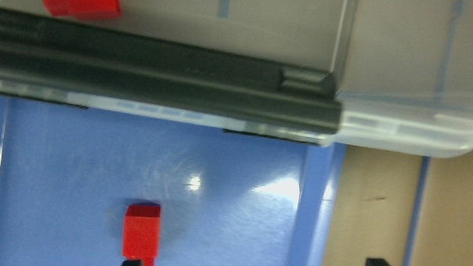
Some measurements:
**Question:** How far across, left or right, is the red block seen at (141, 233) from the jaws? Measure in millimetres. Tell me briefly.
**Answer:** Roughly 89 millimetres to the left.

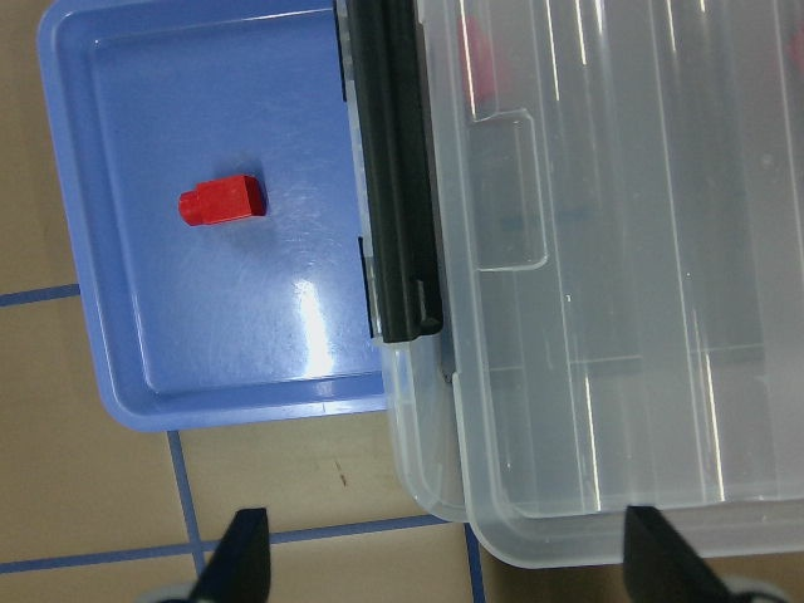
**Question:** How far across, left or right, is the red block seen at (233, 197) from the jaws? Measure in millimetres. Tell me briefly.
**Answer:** Roughly 141 millimetres to the left.

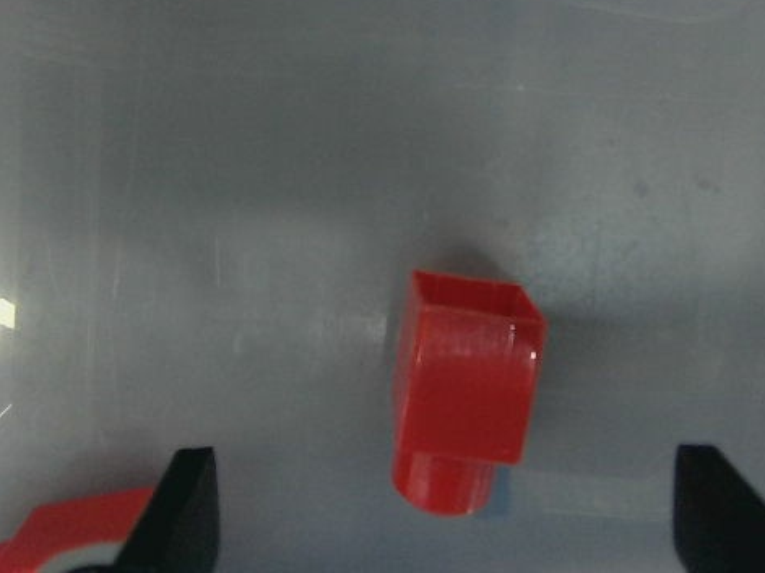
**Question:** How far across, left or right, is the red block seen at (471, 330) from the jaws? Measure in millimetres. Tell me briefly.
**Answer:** Roughly 7 millimetres to the right.

